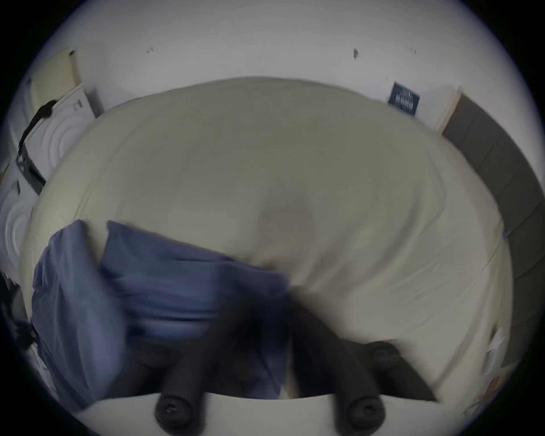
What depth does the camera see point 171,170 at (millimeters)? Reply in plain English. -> Relative to the camera, point 171,170 sits at a depth of 181 mm.
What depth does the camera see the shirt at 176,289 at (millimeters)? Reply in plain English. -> Relative to the camera, the shirt at 176,289 sits at a depth of 106 mm.
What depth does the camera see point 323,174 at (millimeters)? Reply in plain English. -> Relative to the camera, point 323,174 sits at a depth of 178 mm.
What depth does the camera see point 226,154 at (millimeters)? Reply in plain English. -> Relative to the camera, point 226,154 sits at a depth of 194 mm.
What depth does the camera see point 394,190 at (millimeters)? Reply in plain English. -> Relative to the camera, point 394,190 sits at a depth of 172 mm.
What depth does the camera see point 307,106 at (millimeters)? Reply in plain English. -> Relative to the camera, point 307,106 sits at a depth of 293 mm.
